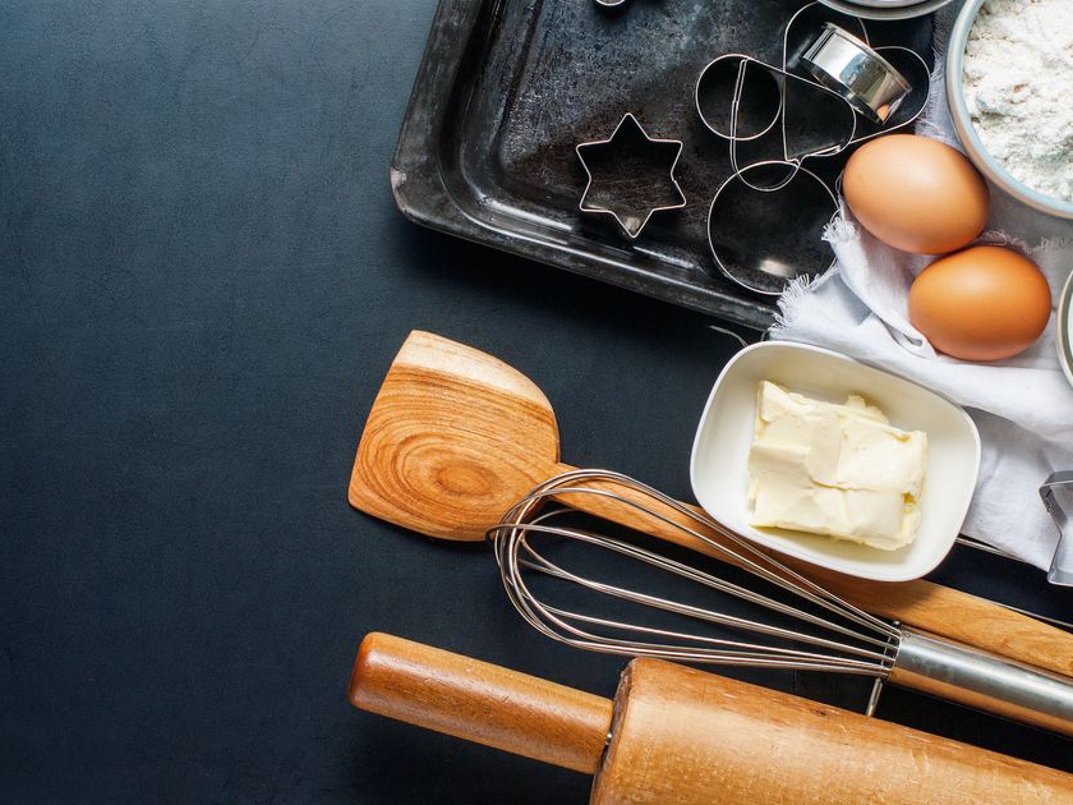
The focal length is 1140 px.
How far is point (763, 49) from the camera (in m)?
0.471
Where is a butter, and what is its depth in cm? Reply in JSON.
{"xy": [836, 469], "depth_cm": 44.3}
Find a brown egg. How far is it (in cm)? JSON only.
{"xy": [916, 193], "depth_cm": 41.9}
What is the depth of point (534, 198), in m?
0.484
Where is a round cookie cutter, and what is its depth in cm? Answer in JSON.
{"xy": [856, 72], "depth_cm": 44.1}
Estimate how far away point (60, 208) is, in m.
0.493
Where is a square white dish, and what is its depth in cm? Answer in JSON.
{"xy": [836, 389], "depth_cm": 46.6}
